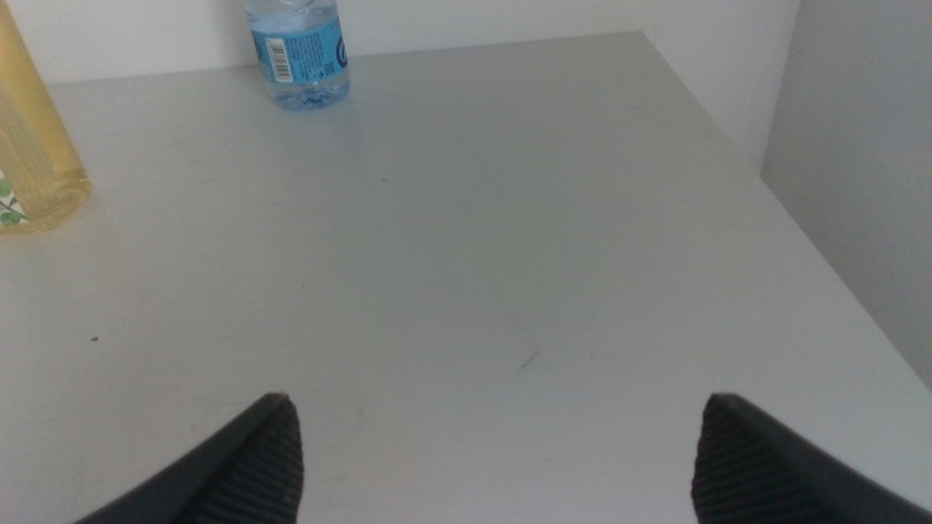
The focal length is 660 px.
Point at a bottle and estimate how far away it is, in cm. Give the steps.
Position in the image: (293, 24)
Edge pixels: (260, 59), (343, 41)
Span in the image = sqrt((343 - 260)^2 + (59 - 41)^2) = 85 px
True span: about 6.4 cm
Depth = focal length * true span / span in the image = 660 * 6.4 / 85 = 49.7 cm
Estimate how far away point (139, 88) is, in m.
0.575
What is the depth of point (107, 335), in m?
0.330
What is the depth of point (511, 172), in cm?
42.8
